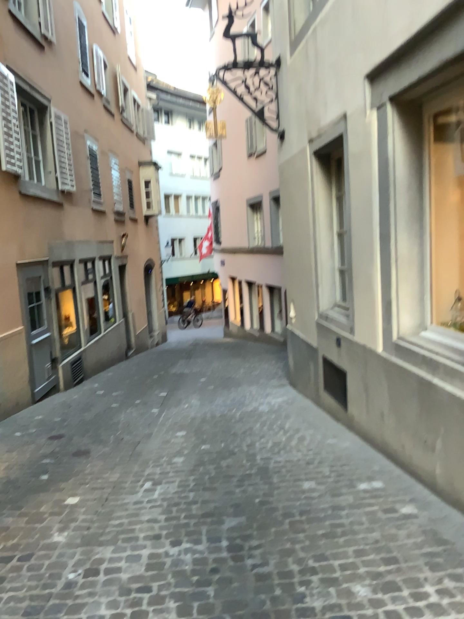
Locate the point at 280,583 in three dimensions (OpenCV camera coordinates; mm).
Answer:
(227, 1284, 2354)

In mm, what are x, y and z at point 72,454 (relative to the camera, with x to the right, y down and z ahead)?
(-1453, 1392, 4703)

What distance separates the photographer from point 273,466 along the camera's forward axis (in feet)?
13.1

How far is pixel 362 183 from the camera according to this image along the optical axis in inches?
158

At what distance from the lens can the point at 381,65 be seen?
3.48 metres

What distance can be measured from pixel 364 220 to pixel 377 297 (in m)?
0.61

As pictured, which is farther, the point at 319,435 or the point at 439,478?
the point at 319,435

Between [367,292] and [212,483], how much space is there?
189 centimetres

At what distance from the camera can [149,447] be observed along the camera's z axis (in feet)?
15.8

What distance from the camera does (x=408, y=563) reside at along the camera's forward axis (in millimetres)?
2451

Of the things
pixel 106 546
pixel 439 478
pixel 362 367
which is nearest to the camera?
pixel 106 546

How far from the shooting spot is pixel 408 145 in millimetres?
3629

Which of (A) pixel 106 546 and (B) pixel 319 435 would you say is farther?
(B) pixel 319 435

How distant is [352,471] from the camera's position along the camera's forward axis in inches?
147

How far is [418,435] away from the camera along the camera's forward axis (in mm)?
3414

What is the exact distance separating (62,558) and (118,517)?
531 mm

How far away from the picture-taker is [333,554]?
8.48 ft

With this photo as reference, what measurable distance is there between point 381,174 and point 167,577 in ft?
9.56

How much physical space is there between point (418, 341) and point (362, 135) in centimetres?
163

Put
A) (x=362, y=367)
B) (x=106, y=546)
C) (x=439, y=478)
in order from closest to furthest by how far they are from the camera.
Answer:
1. (x=106, y=546)
2. (x=439, y=478)
3. (x=362, y=367)

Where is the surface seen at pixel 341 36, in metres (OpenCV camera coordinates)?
(0.93, -2.25, 4.34)

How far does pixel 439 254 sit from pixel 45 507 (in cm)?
326
